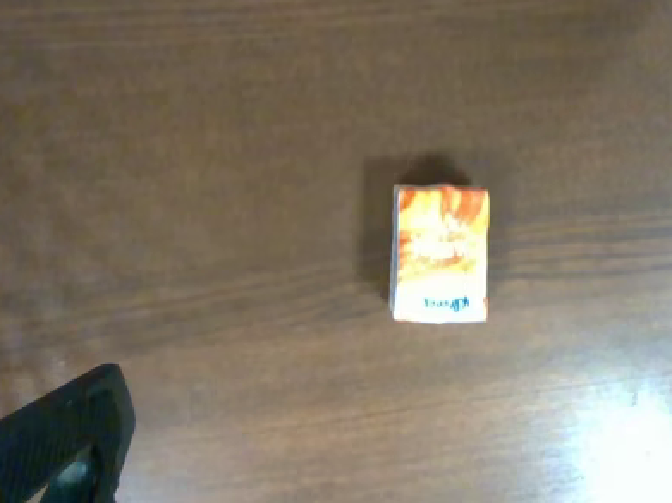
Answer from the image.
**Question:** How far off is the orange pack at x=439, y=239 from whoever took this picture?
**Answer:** 307mm from the camera.

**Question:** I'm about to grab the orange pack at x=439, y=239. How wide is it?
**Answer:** Roughly 50mm.

